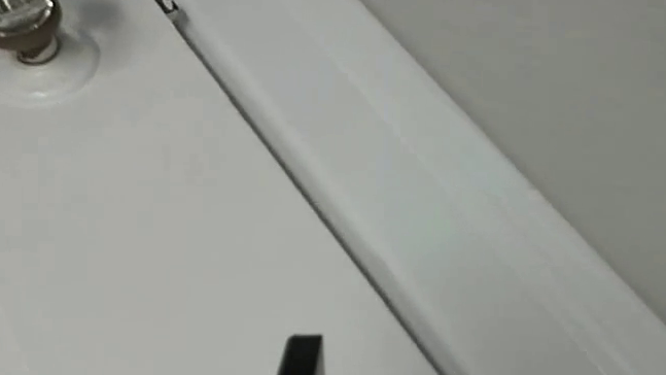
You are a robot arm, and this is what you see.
[request] What's the spatial distance between the spot at pixel (x=551, y=138) and the spot at pixel (x=533, y=326)? (Unit: inches) Number only.
[reply] 4.2
[request] camera to the spot at pixel (x=249, y=230) distance pls
(Unit: inches) Number only.
[reply] 13.7
[request] The spot at pixel (x=69, y=205): less than 30 in from camera?
[reply] yes
[request] Can you tell how far the spot at pixel (x=533, y=326) is from the camera? (Unit: inches) Number only.
[reply] 12.7
